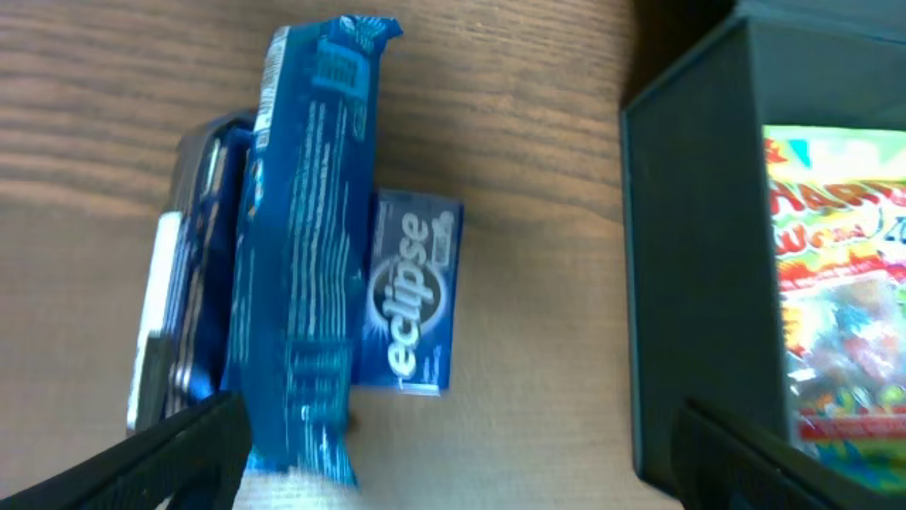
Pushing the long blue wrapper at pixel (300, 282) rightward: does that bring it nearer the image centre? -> Yes
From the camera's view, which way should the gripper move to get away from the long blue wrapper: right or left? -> Right
